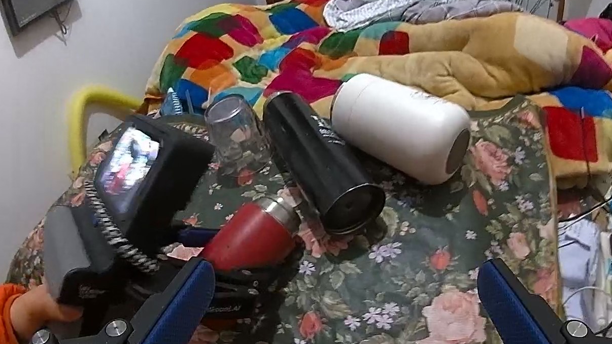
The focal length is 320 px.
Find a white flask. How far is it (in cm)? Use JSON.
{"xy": [401, 128], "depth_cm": 28.0}
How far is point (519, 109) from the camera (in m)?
0.443
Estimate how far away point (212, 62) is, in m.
0.748
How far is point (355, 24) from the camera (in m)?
0.862
